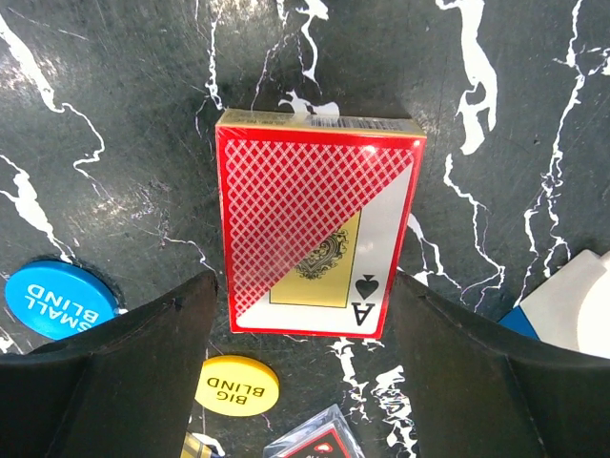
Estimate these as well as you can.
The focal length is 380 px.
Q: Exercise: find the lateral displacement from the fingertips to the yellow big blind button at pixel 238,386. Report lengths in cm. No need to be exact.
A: left by 4 centimeters
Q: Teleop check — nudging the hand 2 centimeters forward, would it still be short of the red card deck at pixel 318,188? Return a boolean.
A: false
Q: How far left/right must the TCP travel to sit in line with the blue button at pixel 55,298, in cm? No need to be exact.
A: left by 12 centimeters
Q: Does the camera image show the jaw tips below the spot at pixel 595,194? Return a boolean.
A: true
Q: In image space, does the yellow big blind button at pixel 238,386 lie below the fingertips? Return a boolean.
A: true
